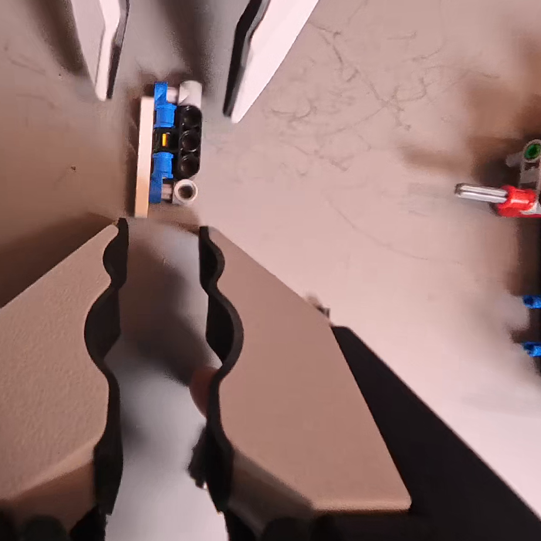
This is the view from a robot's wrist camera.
**Given 200 millimeters, is the spot at (177, 529) nearer the camera than that? Write 1 for yes and 0 for no.**
1

**Using depth, how far is the spot at (534, 428) from the spot at (388, 74)? Tell me briefly.**
Best guess: 133 millimeters.

**Need depth of the spot at (17, 130) from the camera. Tell me briefly.**
140 millimeters from the camera.

**Depth reading at the spot at (388, 74)? Tell me briefly.**
Approximately 179 millimeters.

**What's the z-distance of the spot at (31, 113) from the camera? Tell me briefly.**
Approximately 141 millimeters.

**What distance separates the spot at (511, 175) from the spot at (392, 266)? Tell me briefly.**
approx 55 millimeters

